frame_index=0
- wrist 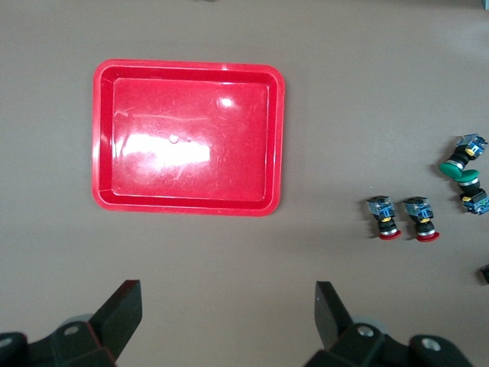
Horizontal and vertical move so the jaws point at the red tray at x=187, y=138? left by 0.099 meters and up by 0.118 meters
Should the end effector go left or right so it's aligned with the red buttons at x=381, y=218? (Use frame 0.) right
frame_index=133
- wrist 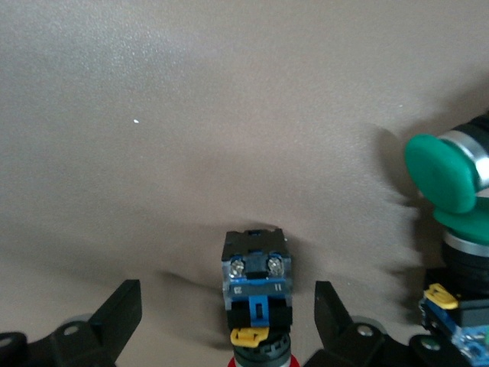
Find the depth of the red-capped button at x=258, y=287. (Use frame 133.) 0.123 meters
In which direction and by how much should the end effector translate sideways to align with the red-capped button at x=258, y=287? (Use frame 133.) right by 0.015 meters
